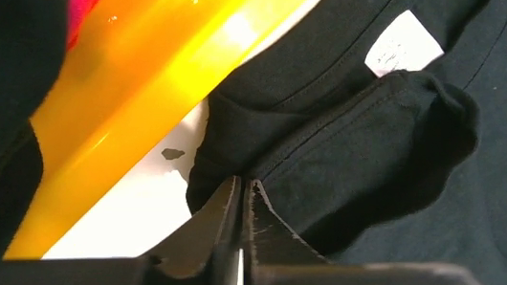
Q: Can you tell how far the black cloth at x=384, y=168 is from the camera? Tell me briefly.
A: I'd say 18.8 cm.
Q: Teleop here, how wide is the white label so I can set the jaws? Tell me briefly.
A: Somewhere near 3.2 cm.
Q: Q: distance between the white label at x=405, y=47 and the black cloth at x=384, y=168? Tell me briefly.
A: Close to 6.1 cm.
Q: Estimate the camera's range to the white label. Tell me briefly.
A: Roughly 17.3 cm.
